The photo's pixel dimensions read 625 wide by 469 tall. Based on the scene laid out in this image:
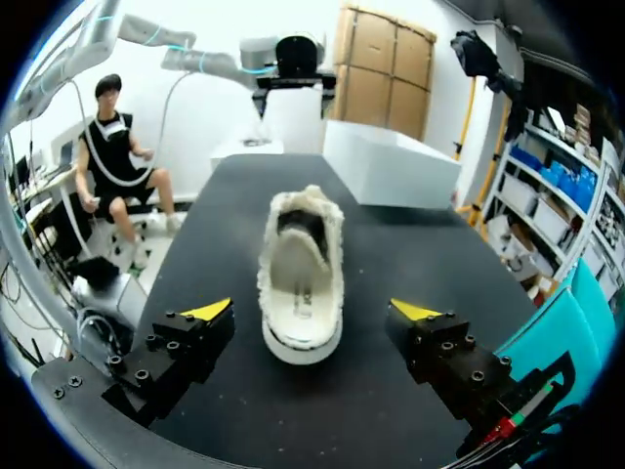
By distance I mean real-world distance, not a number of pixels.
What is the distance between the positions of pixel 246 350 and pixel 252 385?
3.8cm

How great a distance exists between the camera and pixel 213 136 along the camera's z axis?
54.01 inches

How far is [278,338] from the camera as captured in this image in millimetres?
155

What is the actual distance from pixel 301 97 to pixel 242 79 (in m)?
1.059

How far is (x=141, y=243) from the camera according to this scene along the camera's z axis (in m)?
1.240

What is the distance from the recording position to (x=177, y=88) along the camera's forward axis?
1.073 m

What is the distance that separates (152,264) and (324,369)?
1500mm

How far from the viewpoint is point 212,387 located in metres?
0.130

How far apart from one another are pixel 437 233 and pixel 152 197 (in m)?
2.172

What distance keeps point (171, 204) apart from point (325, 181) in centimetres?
129.9

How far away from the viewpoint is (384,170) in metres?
0.406

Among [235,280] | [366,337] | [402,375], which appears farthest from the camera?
[235,280]

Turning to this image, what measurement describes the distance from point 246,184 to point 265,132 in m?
1.152

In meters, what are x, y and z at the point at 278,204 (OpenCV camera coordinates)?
(-0.036, -0.028, 0.219)

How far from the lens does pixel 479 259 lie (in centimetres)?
33.1

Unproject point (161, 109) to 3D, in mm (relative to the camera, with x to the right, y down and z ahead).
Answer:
(-1231, -993, 1135)

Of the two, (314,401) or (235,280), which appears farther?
(235,280)

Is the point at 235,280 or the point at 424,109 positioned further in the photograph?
the point at 424,109

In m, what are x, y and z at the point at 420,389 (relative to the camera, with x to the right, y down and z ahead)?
(0.110, 0.160, 0.142)

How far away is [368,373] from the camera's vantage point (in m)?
0.161

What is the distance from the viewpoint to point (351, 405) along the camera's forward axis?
0.133 m

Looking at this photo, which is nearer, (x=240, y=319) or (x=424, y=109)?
(x=240, y=319)

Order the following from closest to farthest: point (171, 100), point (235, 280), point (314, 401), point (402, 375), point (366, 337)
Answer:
point (314, 401)
point (402, 375)
point (366, 337)
point (235, 280)
point (171, 100)
